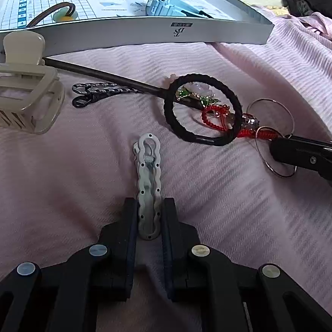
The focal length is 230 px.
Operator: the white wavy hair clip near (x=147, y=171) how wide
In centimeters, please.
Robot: 1.2 cm.
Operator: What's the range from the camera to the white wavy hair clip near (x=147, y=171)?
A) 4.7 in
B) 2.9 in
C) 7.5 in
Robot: A)
